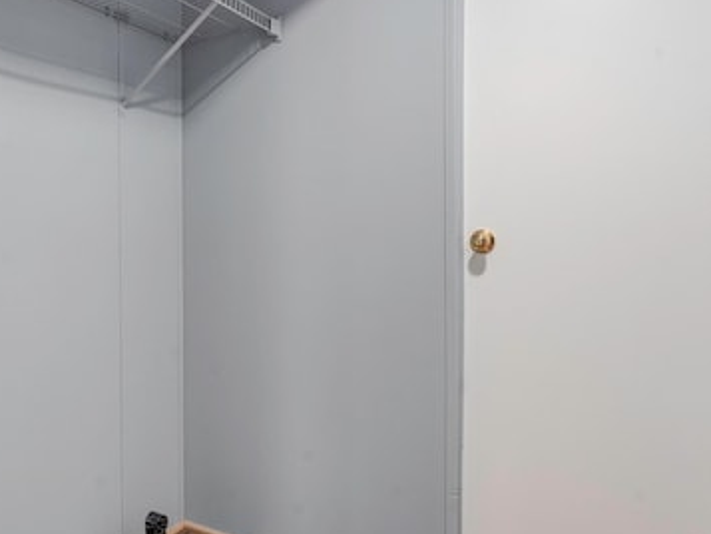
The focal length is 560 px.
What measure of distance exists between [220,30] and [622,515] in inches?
70.1

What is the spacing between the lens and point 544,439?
160 cm

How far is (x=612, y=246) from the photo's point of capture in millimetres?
1518

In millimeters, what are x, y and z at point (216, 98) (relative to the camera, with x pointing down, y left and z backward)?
(-568, 474, -1801)

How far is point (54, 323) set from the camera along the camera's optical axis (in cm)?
141

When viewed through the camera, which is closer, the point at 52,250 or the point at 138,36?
the point at 52,250

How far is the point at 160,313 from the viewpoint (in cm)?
180

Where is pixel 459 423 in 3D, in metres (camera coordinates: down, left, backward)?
(0.43, -0.27, -1.64)

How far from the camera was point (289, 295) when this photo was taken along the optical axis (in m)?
1.76

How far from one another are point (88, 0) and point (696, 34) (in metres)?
1.54

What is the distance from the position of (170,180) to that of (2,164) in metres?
0.62

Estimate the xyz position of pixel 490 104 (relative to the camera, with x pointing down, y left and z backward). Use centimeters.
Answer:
(-44, -35, -158)

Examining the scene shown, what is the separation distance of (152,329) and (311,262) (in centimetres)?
58

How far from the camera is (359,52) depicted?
163 cm

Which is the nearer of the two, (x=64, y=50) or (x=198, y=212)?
(x=64, y=50)

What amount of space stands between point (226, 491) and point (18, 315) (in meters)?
0.94

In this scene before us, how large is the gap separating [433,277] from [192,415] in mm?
965

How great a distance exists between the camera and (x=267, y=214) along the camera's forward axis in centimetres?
177

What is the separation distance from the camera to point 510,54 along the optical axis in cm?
156

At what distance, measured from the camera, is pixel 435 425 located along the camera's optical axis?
1627 mm
